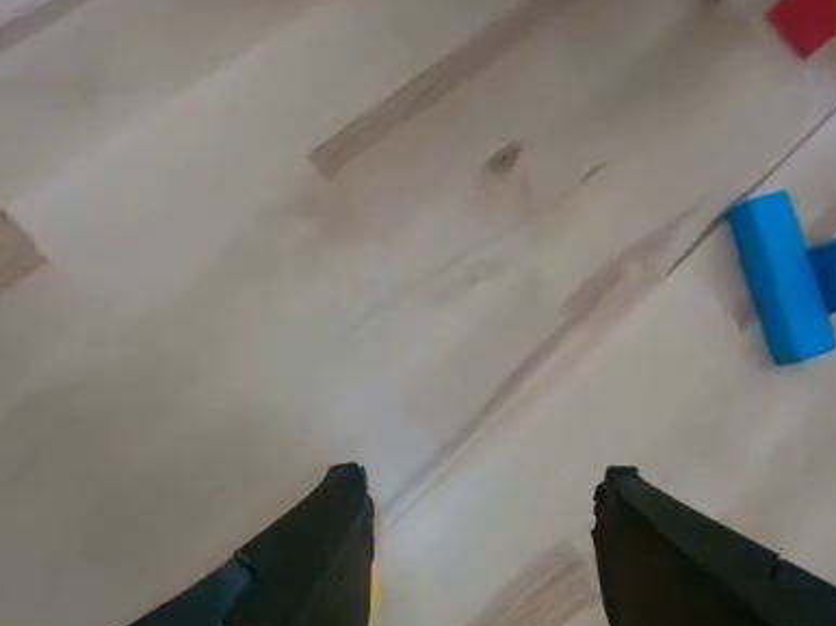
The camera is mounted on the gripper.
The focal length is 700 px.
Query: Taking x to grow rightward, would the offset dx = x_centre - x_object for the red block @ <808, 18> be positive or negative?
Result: negative
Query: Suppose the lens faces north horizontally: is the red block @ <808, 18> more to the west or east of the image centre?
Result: east
